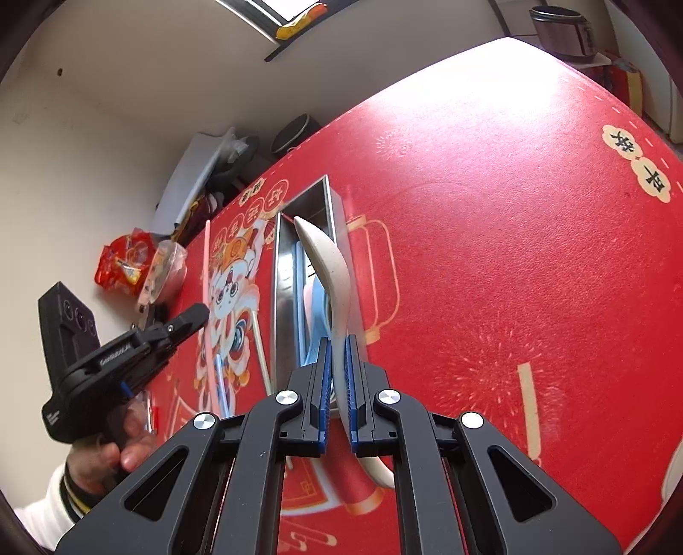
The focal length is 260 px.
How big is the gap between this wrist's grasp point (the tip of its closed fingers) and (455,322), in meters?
0.115

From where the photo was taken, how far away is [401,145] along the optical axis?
0.321 metres

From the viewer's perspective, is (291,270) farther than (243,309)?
No

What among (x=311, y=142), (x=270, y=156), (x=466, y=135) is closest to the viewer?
(x=466, y=135)

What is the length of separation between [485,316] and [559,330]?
63 millimetres

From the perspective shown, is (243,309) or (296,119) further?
(296,119)

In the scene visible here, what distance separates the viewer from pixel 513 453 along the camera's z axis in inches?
1.80

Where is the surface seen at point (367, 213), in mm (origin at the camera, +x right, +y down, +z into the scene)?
(37, -85, 309)

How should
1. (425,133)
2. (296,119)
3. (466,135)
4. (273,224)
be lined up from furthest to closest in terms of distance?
1. (296,119)
2. (273,224)
3. (425,133)
4. (466,135)

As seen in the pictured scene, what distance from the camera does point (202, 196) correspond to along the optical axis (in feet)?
3.182

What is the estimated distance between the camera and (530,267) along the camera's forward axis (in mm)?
168

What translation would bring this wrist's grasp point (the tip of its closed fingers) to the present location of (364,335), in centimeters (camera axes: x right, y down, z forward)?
(2.5, 1.2, 11.6)

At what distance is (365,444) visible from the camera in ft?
0.207

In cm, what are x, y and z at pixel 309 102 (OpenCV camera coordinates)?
(-12.8, -84.9, 102.2)

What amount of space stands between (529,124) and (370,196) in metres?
0.226

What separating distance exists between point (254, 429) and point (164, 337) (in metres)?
0.153

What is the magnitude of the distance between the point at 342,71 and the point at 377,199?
1018 millimetres

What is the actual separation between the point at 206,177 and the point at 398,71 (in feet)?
3.186

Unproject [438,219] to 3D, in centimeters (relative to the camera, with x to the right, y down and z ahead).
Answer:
(10.0, -6.4, 24.2)

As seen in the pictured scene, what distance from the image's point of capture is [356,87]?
961mm

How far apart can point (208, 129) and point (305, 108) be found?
523mm

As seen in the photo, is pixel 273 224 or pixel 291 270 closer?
pixel 291 270

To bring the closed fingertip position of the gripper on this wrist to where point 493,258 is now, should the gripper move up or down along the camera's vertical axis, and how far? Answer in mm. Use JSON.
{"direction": "up", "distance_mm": 58}

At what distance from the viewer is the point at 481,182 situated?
22.2 centimetres

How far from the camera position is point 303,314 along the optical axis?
1.008ft

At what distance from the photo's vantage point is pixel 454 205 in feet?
0.772

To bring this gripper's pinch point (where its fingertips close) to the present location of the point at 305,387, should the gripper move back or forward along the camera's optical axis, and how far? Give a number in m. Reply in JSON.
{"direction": "back", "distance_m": 0.044}
